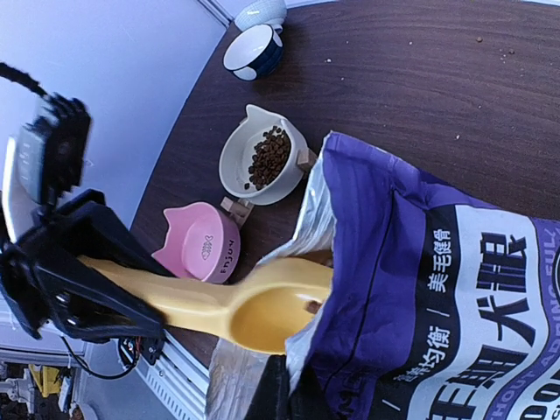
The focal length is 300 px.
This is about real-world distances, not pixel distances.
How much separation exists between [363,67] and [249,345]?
1.352ft

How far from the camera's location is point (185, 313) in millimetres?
137

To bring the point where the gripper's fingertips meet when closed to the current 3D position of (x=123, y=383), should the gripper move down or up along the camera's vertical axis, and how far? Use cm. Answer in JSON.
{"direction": "down", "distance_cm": 31.8}

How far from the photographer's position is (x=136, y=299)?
13.6cm

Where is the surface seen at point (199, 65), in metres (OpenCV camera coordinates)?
(-0.226, -0.379, 0.704)

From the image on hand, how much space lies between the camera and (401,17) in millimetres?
398

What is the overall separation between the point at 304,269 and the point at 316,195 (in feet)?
0.120

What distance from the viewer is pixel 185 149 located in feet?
1.922

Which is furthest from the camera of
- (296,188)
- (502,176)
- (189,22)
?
(189,22)

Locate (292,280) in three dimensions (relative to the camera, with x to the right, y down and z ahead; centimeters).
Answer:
(0.4, 3.4, 13.9)

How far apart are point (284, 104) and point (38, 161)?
405 mm

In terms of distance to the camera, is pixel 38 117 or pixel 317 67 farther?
pixel 317 67

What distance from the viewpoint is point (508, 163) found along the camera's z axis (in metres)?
0.263

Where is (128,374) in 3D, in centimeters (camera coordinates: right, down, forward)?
(-32.3, 34.3, 48.9)

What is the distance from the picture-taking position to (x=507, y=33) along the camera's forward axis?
29.0 centimetres

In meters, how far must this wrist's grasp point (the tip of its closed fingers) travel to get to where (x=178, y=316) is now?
0.072

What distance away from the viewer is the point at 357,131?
1.252 feet

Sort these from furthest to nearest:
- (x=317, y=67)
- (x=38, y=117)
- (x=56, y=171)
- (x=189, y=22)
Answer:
(x=189, y=22)
(x=317, y=67)
(x=56, y=171)
(x=38, y=117)

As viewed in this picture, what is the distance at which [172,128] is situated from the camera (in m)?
0.643

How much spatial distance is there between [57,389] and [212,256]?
84.3cm

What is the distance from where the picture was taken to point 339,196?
125 millimetres

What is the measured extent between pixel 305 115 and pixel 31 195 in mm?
384

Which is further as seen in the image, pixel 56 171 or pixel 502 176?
pixel 502 176

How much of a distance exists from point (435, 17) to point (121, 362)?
0.876 metres

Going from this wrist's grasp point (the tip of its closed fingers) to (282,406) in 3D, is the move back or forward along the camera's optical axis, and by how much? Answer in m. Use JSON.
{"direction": "back", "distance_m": 0.029}

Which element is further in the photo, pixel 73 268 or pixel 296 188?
pixel 296 188

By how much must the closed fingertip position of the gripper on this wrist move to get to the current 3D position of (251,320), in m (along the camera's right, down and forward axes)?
(-0.018, 0.003, 0.051)
